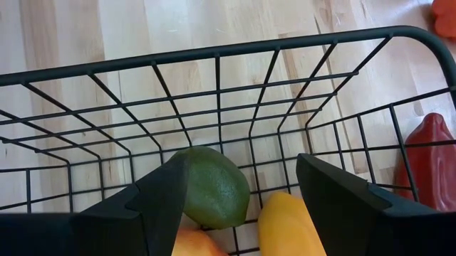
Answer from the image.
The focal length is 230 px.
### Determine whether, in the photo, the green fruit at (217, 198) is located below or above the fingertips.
Below

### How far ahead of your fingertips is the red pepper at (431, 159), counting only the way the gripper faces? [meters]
0.078 m

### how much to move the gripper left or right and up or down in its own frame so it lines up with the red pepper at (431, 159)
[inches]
Right: 6.5 in, down: 1.6 in

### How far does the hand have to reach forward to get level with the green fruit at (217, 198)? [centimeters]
4.1 cm

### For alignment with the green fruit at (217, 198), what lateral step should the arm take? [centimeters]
Left: 1.7 cm

